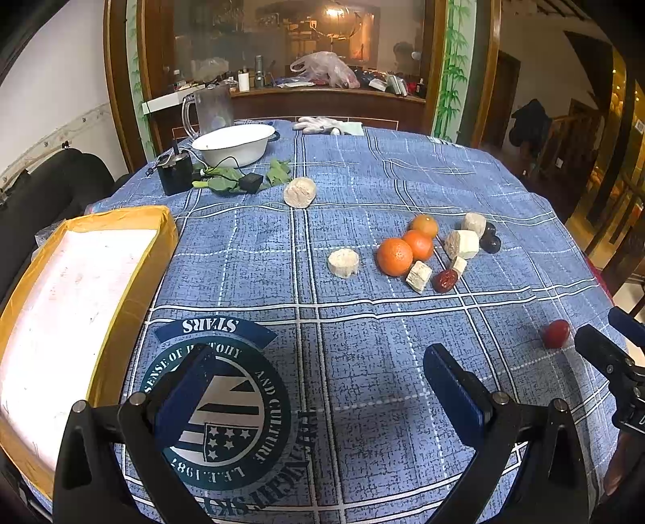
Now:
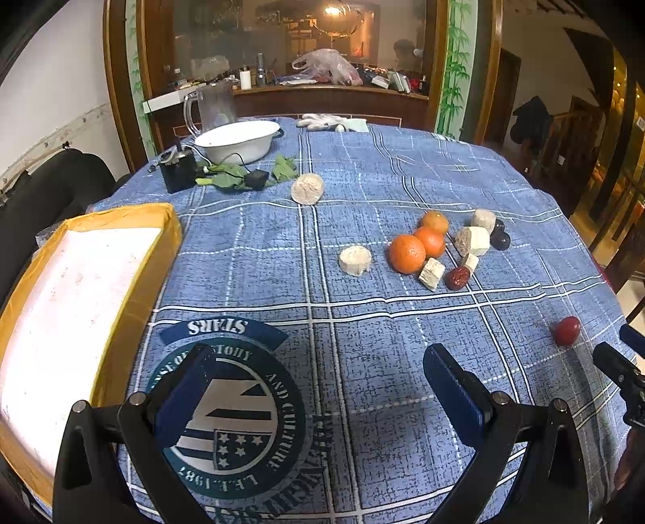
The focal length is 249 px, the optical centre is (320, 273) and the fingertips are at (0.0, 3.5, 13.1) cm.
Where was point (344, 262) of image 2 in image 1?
[333, 264]
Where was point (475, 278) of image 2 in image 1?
[463, 281]
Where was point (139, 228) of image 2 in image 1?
[136, 230]
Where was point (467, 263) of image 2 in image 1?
[454, 266]
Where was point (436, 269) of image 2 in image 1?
[423, 272]
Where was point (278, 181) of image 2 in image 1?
[272, 184]
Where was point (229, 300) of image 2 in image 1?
[222, 300]
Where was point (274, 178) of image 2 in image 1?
[268, 182]
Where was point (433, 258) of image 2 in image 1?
[421, 261]
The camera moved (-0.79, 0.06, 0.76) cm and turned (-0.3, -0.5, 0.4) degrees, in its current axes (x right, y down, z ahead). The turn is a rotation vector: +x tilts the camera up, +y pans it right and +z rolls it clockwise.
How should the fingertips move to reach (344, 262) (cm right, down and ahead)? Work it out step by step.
In image 1: (333, 264)
Lens distortion: small
With the camera's turn undone = (333, 264) rotated by (0.3, 0.5, -0.4) degrees = (335, 263)
Disparity in x = 335 - 344 = -9 px, too small to triangulate
Depth ~ 21.5 cm
Right of the camera = (x - centre x) * depth / focal length = (344 - 320) * 21.5 / 249 = 2.1 cm
Down from the camera = (y - centre y) * depth / focal length = (262 - 273) * 21.5 / 249 = -0.9 cm
Offset = (right, down, depth) - fingertips = (2.1, -0.9, 21.5) - (0.0, 3.5, 13.1) = (2.1, -4.4, 8.4) cm
Between the fingers? no
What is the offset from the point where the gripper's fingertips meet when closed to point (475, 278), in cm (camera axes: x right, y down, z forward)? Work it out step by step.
In image 1: (463, 281)
Lens distortion: too large to triangulate
Depth ~ 21.9 cm
Right of the camera ~ 15.8 cm
Down from the camera ~ 0.6 cm
Offset = (right, down, depth) - fingertips = (15.8, 0.6, 21.9) - (0.0, 3.5, 13.1) = (15.8, -2.9, 8.8) cm
Between the fingers? no
